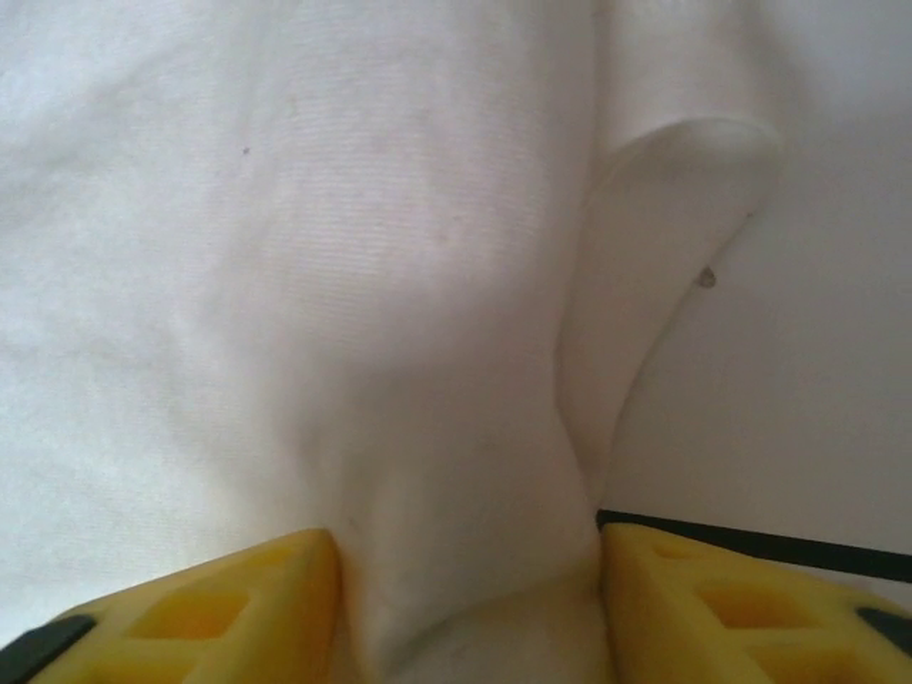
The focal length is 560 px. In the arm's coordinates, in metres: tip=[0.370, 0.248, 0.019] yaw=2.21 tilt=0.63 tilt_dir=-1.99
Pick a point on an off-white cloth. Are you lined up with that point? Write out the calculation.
Off-white cloth: pixel (292, 376)
Spot straight below the gripper: (468, 555)
Gap right in the image: about -0.030 m
Gap up in the image: about 0.031 m
Image right, in the arm's axes = (cos(yaw), sin(yaw)) = (cos(2.21), sin(2.21)) = (-0.597, 0.803)
Image up, in the arm's axes = (-sin(yaw), cos(yaw)) = (-0.803, -0.597)
Move = gap right * image right + gap up * image up = -0.030 * (-0.597, 0.803) + 0.031 * (-0.803, -0.597) = (-0.007, -0.043) m
Goal = tip + move = (0.370, 0.248) + (-0.007, -0.043) = (0.363, 0.205) m
Distance to move = sqrt((-0.007)^2 + (-0.043)^2) = 0.044 m
Lined up (within 0.02 m)? 0.044 >= 0.02, so no
